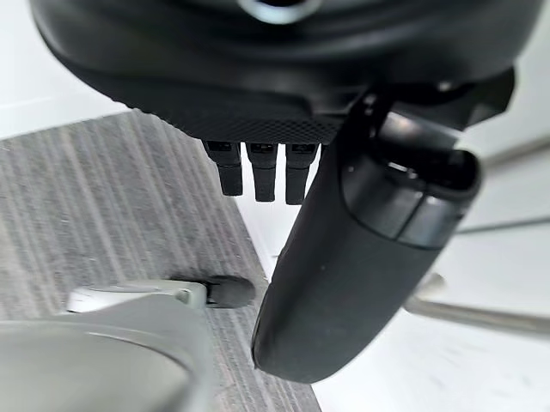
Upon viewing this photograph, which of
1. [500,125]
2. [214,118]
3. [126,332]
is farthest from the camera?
[126,332]

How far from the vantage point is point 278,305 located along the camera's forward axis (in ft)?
0.217

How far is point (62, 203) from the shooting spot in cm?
60.0

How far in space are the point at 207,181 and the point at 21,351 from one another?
574 millimetres

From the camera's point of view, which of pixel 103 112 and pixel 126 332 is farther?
pixel 103 112

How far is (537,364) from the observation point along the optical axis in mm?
157

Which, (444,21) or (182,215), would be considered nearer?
(444,21)

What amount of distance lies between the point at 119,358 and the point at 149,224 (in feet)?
1.730

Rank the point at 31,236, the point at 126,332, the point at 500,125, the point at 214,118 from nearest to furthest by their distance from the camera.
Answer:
the point at 214,118
the point at 500,125
the point at 126,332
the point at 31,236

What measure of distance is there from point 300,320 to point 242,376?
67.6 cm

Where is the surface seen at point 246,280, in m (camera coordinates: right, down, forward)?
(-0.108, 0.164, 0.681)

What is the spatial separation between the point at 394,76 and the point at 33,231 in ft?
2.618

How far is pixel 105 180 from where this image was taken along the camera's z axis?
24.85 inches

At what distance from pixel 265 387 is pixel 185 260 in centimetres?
37.4

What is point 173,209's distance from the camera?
663 mm

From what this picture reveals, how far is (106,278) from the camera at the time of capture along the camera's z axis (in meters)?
0.602

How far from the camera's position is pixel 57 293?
57.3 cm

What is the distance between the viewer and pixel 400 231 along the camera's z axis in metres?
0.047

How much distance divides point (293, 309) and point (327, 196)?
0.030m

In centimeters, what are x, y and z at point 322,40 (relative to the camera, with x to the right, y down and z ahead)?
(0.6, -2.8, 4.1)

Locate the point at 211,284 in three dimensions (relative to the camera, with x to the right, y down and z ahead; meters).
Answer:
(-0.184, 0.162, 0.630)

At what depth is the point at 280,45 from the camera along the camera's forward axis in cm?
4.1

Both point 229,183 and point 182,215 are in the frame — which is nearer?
point 229,183
